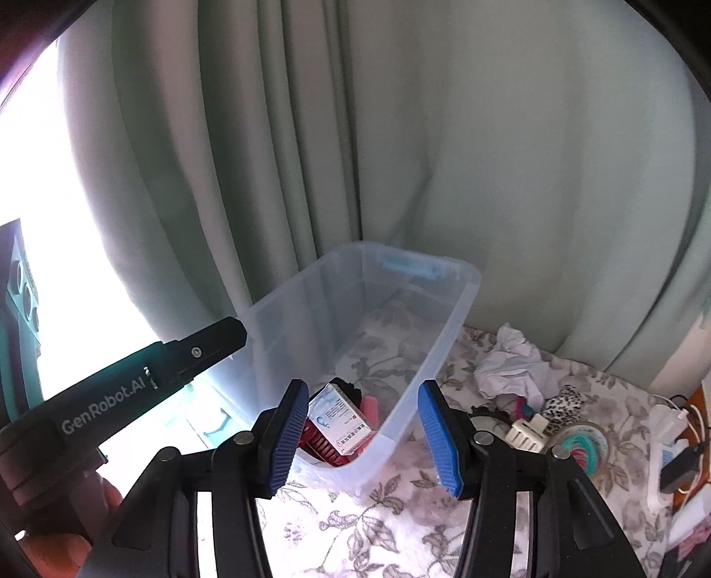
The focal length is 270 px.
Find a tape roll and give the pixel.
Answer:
[582,440]

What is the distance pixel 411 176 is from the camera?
1.137 ft

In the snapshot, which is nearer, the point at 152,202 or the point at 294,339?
the point at 152,202

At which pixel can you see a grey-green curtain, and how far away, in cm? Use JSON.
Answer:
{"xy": [488, 178], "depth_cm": 27.9}

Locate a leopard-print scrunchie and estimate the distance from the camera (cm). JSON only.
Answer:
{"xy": [565, 401], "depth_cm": 25.4}

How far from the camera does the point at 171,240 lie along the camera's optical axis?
0.231m

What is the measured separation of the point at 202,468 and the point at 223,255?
0.871 feet

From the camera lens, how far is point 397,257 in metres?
0.373

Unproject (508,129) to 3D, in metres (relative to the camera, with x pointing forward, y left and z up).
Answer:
(0.224, -0.170, 0.206)

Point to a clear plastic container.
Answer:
(461,320)

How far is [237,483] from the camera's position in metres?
0.056

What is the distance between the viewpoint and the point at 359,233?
455 millimetres

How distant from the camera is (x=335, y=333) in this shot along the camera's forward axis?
0.431m

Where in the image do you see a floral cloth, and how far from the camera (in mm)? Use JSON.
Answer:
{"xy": [378, 534], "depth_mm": 222}

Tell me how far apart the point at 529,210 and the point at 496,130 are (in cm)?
10.6

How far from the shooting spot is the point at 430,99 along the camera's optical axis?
25.8 centimetres

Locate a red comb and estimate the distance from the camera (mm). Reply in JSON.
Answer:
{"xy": [320, 447], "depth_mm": 288}

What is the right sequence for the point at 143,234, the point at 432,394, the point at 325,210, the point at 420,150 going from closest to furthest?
the point at 432,394 < the point at 143,234 < the point at 420,150 < the point at 325,210

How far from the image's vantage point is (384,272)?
40.1 cm

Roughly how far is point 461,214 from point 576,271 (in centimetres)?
18.3

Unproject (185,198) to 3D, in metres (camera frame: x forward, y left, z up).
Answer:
(0.225, 0.179, 0.117)

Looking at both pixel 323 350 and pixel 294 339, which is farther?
pixel 323 350

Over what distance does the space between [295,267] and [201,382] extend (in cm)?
22.6
